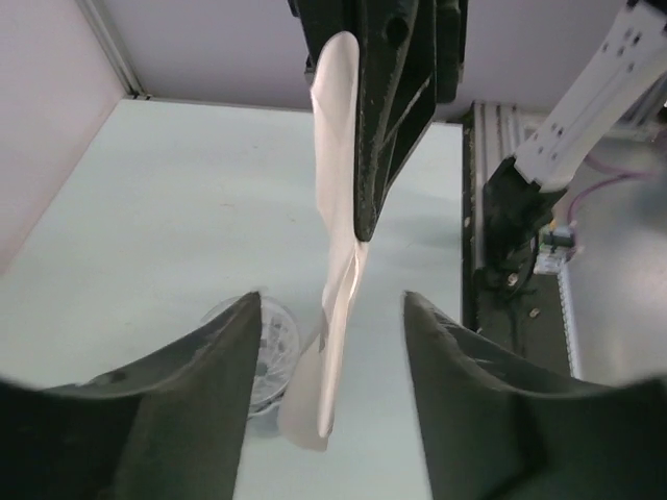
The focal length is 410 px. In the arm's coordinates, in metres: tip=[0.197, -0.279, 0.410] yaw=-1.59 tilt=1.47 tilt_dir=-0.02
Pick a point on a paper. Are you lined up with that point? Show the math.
Paper: at (337, 57)
Where the gripper would land if lowered vertically: (332, 301)
Error right in the picture ≈ 0.005 m
Error up in the picture ≈ 0.066 m
Picture right, in the arm's axes = (cos(yaw), sin(yaw)) = (cos(-1.59), sin(-1.59)) = (-0.019, -1.000)
Picture up, in the arm's axes = (-sin(yaw), cos(yaw)) = (1.000, -0.019)
Move = error right × picture right + error up × picture up = 0.005 × (-0.019, -1.000) + 0.066 × (1.000, -0.019) = (0.066, -0.006) m
Target = tip + move = (0.197, -0.279) + (0.066, -0.006) = (0.263, -0.285) m
Distance to move = √(0.066² + (-0.006)²) = 0.066 m
Lined up (within 0.02 m)? 0.066 ≥ 0.02, so no
